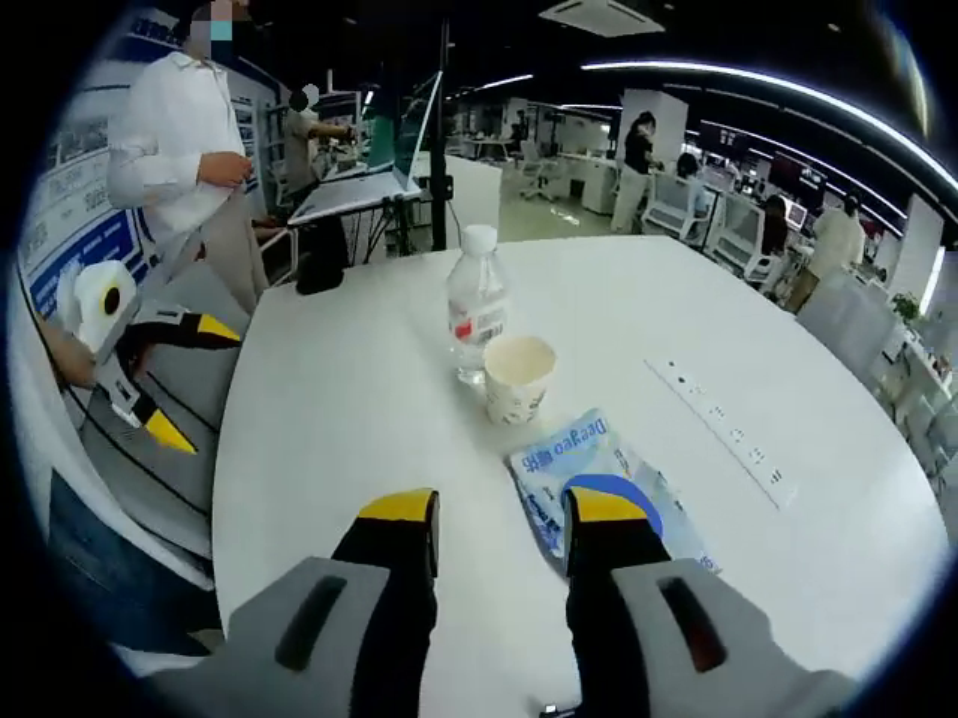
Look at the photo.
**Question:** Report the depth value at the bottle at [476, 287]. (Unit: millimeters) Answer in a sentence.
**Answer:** The camera is separated from the bottle at [476, 287] by 286 mm.

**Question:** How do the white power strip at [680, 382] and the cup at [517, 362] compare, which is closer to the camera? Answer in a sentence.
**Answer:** Looking at the white power strip at [680, 382] and the cup at [517, 362], what sits nearer the lens is the cup.

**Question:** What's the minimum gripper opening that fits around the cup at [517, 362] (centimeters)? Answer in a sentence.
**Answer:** From the image, the width of the cup at [517, 362] is estimated at 5.5 cm.

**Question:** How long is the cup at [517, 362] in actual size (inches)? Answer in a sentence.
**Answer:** The longest side of the cup at [517, 362] is approximately 3.2 in.

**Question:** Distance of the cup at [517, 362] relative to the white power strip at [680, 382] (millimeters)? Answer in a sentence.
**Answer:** The segment joining the white power strip at [680, 382] and the cup at [517, 362] has a length of 256 mm.

